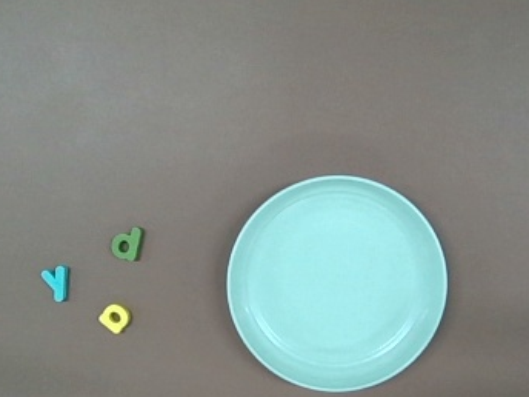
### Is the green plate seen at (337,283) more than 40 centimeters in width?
no

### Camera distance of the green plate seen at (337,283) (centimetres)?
56.0 centimeters

